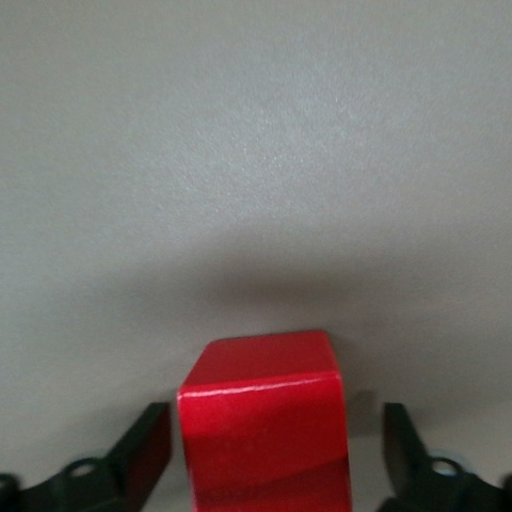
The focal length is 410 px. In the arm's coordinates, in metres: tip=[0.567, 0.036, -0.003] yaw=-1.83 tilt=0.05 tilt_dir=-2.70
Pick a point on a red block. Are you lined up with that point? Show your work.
Red block: at (260, 397)
Where the gripper would land: (277, 417)
Error right in the picture ≈ -0.003 m
Error up in the picture ≈ 0.027 m
Picture right, in the arm's axes = (cos(yaw), sin(yaw)) = (cos(-1.83), sin(-1.83)) = (-0.256, -0.967)
Picture up, in the arm's axes = (-sin(yaw), cos(yaw)) = (0.967, -0.256)
Move = error right × picture right + error up × picture up = -0.003 × (-0.256, -0.967) + 0.027 × (0.967, -0.256) = (0.027, -0.004) m
Goal = tip + move = (0.567, 0.036) + (0.027, -0.004) = (0.594, 0.032) m
Length of the move = √(0.027² + (-0.004)²) = 0.027 m
Lined up (within 0.02 m)? 0.027 ≥ 0.02, so no
